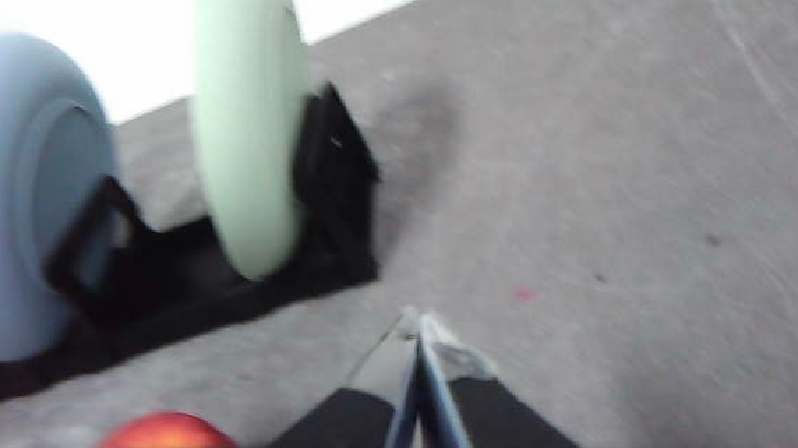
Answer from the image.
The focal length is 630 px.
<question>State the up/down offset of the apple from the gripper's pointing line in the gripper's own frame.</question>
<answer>9.6 cm down</answer>
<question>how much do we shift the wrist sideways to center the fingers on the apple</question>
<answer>9.7 cm left</answer>
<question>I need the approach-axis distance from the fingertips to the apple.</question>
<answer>8.2 cm</answer>
